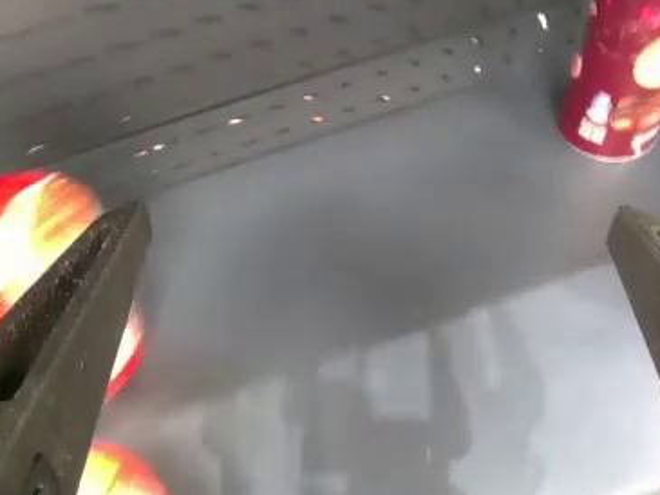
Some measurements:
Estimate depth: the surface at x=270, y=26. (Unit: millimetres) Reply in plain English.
In this image, the depth of the surface at x=270, y=26 is roughly 327 millimetres.
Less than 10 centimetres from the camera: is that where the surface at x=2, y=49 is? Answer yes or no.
No.
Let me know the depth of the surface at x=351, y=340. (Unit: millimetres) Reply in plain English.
The surface at x=351, y=340 appears at a camera distance of 323 millimetres.
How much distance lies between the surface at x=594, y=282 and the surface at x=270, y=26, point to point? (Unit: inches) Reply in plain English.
The distance separating the surface at x=594, y=282 and the surface at x=270, y=26 is roughly 9.1 inches.
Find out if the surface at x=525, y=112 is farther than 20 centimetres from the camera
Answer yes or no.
Yes.
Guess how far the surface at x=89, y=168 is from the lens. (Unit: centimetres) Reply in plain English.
The range from the camera to the surface at x=89, y=168 is 35.7 centimetres.
